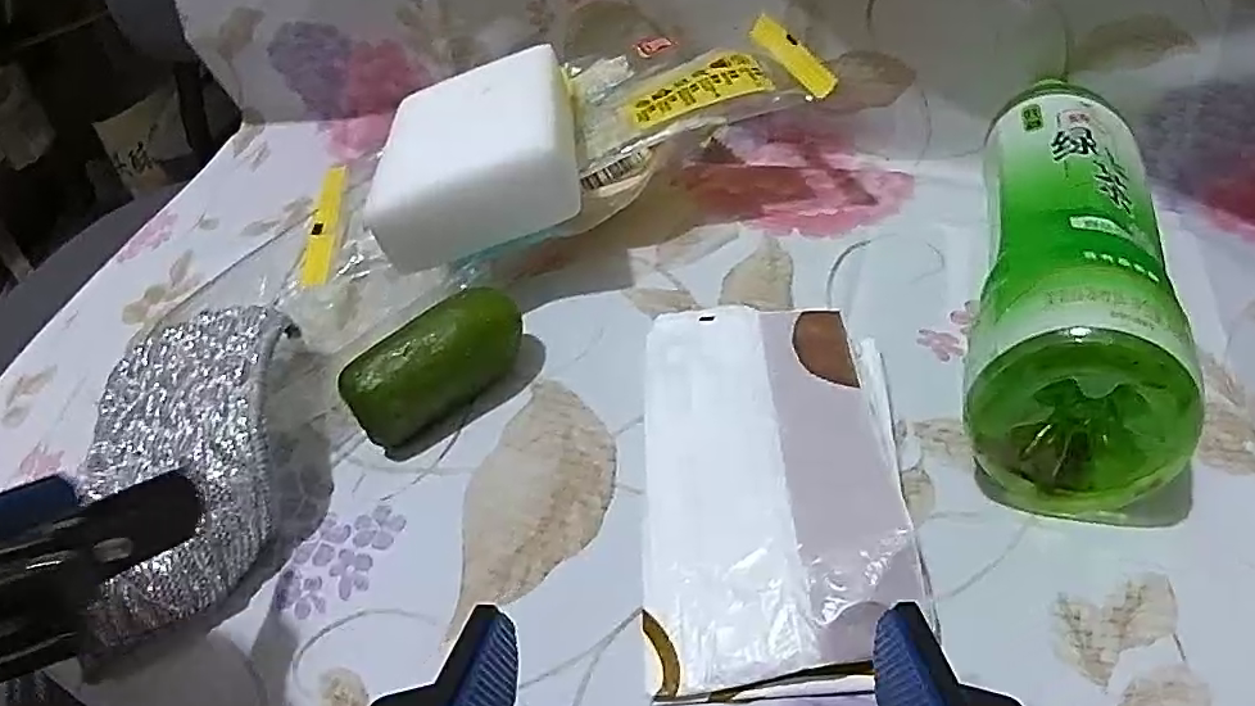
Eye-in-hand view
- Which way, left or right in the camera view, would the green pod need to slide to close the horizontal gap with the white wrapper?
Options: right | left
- right
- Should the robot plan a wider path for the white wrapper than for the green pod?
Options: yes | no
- yes
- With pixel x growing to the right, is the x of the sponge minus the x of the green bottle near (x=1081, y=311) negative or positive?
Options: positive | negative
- negative
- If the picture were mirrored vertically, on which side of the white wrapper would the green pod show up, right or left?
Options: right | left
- left
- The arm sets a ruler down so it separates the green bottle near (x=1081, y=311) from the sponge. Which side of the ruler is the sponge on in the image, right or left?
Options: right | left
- left
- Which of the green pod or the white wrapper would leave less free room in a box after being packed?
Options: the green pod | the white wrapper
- the white wrapper
